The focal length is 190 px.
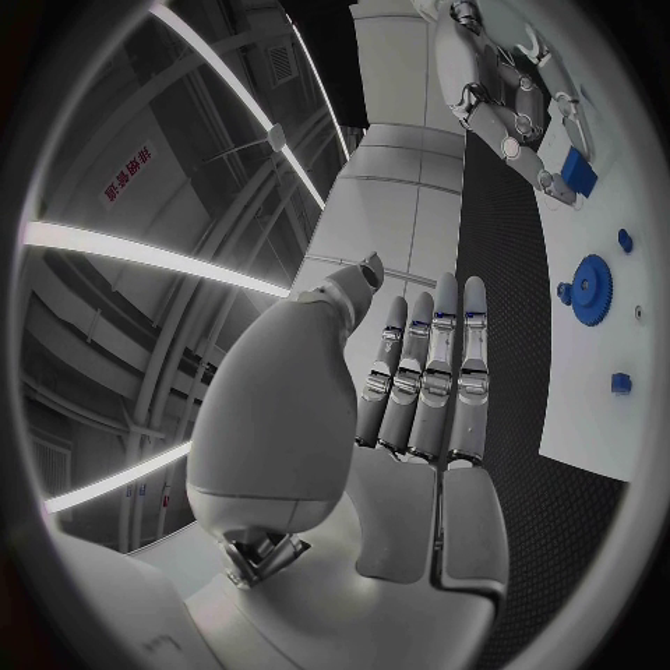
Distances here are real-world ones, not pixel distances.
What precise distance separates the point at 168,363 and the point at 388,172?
2.607 meters

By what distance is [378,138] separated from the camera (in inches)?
74.14

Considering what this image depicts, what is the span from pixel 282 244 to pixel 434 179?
214.2 centimetres

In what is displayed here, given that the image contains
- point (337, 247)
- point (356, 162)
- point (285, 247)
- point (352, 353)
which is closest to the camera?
point (352, 353)

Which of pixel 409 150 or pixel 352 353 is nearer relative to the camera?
pixel 352 353

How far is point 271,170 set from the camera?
193.3 centimetres

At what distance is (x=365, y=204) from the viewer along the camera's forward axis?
145.4 cm

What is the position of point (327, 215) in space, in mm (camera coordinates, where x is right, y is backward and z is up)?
(-100, -1521, 841)

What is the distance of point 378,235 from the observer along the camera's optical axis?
4.268 feet

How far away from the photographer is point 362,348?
1065 mm

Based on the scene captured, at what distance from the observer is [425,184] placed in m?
1.389

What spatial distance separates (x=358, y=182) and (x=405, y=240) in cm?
79.9

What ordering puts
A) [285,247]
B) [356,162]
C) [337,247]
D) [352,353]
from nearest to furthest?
[352,353] < [337,247] < [356,162] < [285,247]

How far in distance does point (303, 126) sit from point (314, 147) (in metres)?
0.596

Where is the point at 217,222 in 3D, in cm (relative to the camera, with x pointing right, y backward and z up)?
(-133.7, -170.1, 100.7)

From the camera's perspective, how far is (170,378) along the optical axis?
1408mm

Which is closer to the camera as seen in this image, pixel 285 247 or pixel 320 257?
pixel 320 257

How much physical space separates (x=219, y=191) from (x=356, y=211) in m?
1.592

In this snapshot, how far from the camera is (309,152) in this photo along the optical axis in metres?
2.583

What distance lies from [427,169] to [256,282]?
1.818m

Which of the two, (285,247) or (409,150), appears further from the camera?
(285,247)

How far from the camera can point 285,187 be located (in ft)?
6.819

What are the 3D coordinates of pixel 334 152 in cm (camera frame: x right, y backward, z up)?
(-9.5, -321.9, 302.1)
